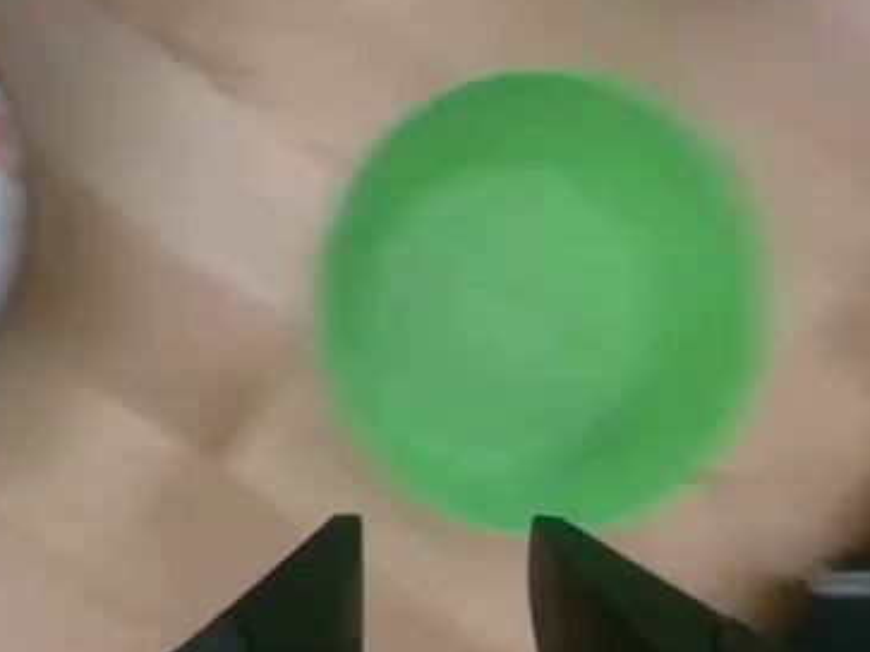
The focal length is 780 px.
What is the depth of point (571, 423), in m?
0.244
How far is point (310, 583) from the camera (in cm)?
8.1
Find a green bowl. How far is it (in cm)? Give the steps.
Position in the image: (542, 286)
Endpoints: (322, 300), (760, 300)
Apparent span = 760 - 322 = 438 px
True span ≈ 12.3 cm
Distance from the camera = focal length * true span / apparent span = 780 * 12.3 / 438 = 21.9 cm
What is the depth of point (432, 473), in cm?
24.2
